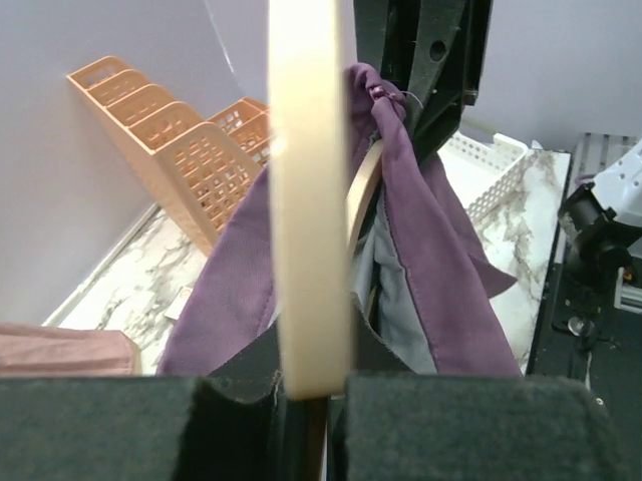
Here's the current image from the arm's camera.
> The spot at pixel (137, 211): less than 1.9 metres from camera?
Yes.
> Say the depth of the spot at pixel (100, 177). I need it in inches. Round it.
31 inches or so.
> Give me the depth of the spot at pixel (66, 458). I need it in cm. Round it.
Close to 3 centimetres.
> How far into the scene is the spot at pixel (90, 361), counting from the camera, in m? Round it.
Somewhere near 0.34 metres.
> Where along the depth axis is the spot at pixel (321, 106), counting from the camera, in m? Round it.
Close to 0.07 metres.
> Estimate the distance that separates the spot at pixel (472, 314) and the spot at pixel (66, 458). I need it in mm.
181 millimetres or so.
